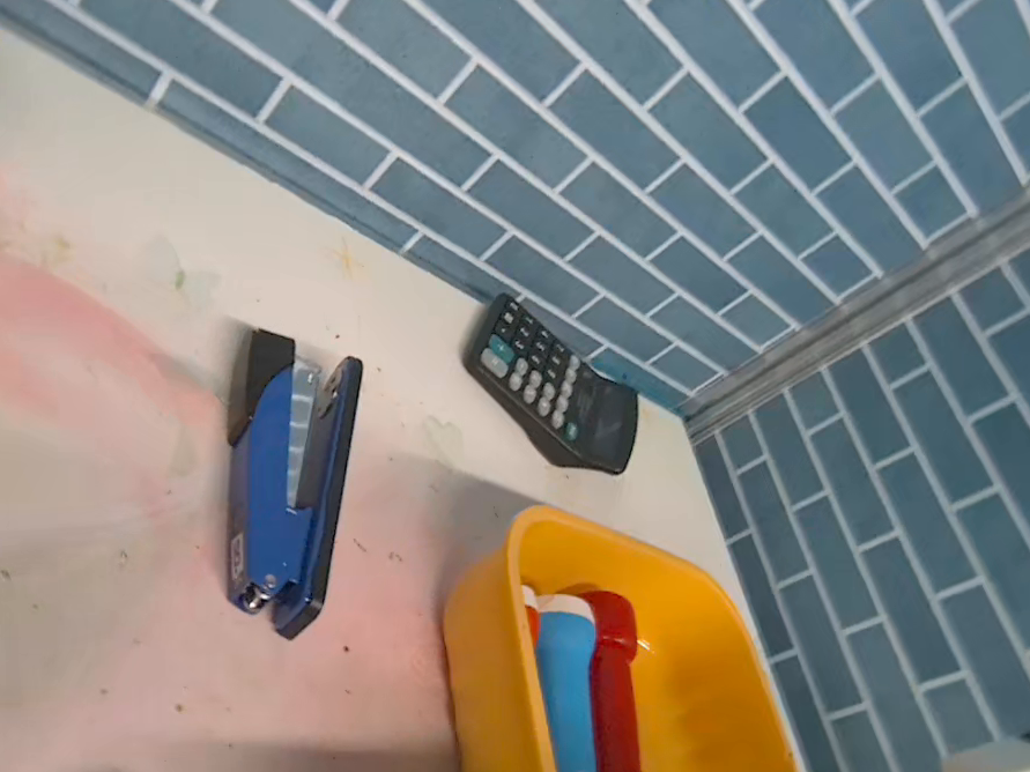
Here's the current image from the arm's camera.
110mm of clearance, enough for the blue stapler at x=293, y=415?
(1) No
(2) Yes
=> 2
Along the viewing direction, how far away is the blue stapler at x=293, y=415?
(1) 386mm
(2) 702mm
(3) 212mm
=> 1
